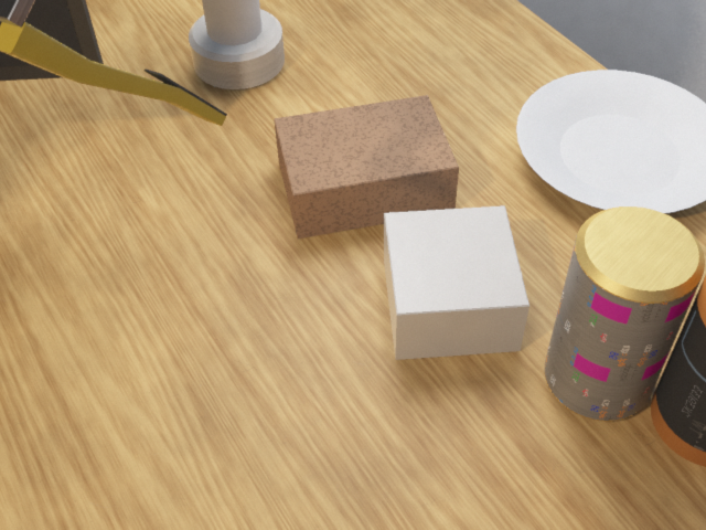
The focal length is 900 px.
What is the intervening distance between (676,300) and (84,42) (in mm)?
380

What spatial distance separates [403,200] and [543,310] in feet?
0.40

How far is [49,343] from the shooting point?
0.58 meters

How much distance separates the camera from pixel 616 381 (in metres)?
0.49

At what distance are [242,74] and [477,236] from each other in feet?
0.87

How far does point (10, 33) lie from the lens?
1.124 ft

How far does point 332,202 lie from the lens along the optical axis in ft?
2.00

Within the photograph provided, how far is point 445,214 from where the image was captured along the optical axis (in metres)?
0.58

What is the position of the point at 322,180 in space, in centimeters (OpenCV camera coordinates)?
(-2.0, -5.7, 60.4)

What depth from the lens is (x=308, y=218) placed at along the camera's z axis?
61.6cm

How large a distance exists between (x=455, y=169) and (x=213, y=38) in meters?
0.24

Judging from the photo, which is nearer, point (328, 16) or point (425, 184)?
point (425, 184)

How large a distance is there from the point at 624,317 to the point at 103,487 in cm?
30.2

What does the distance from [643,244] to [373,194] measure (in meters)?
0.21

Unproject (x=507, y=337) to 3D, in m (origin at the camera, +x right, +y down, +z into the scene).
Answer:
(0.096, 0.045, 0.552)

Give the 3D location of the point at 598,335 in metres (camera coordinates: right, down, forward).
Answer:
(0.130, 0.037, 0.471)

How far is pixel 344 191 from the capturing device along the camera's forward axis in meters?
0.60

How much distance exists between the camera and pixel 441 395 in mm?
545

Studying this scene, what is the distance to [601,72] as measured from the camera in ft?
2.34
